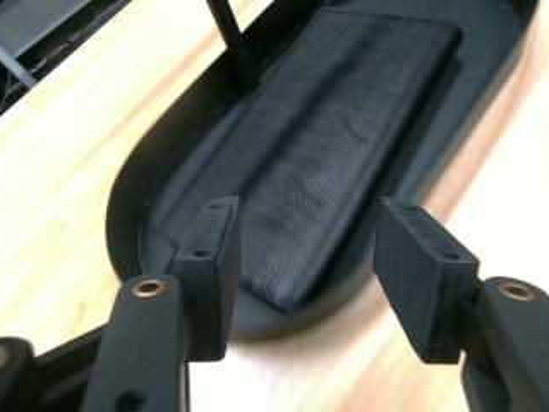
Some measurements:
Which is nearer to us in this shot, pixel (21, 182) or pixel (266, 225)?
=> Pixel (266, 225) is in front.
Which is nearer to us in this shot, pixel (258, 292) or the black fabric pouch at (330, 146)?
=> Pixel (258, 292) is in front.
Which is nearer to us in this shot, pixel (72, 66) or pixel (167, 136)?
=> Pixel (167, 136) is in front.
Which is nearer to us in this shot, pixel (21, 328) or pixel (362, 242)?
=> Pixel (362, 242) is in front.
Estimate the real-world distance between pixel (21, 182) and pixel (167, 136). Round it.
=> roughly 14 cm
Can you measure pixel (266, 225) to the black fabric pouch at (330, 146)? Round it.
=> 6 cm or so.
